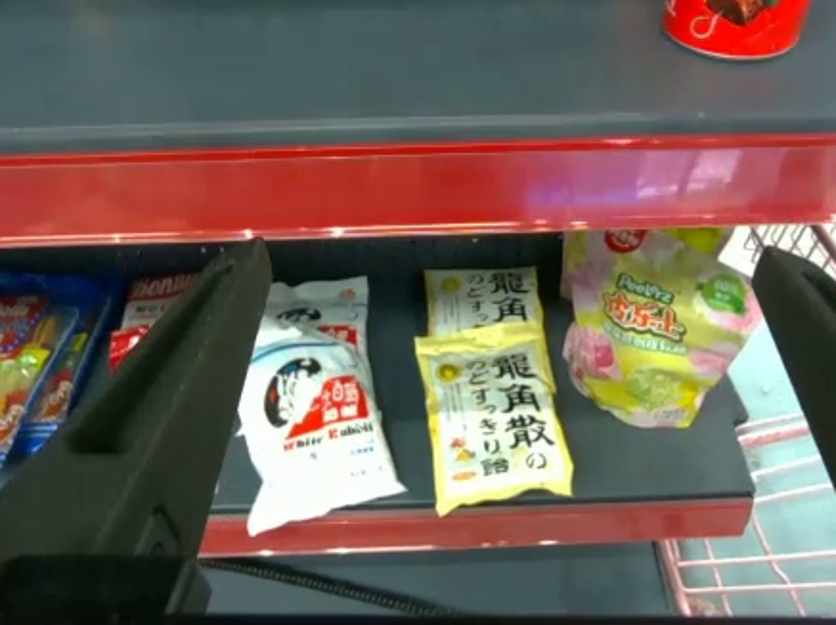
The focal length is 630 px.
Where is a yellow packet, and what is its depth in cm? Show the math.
Location: (502, 459)
Endpoints: (429, 426), (553, 406)
Apparent size = √((553 − 429)² + (426 − 406)²) = 126 px
Physical size ≈ 11.7 cm
Depth = focal length × physical size ÷ apparent size = 630 × 11.7 ÷ 126 = 58.5 cm
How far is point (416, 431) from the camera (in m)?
0.590
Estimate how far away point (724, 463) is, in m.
0.577
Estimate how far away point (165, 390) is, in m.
0.089
